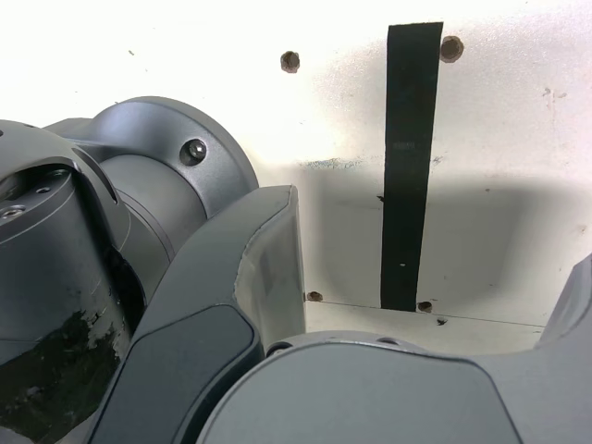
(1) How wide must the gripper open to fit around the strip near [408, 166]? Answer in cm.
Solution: 1.9
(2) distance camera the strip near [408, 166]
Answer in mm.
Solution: 165
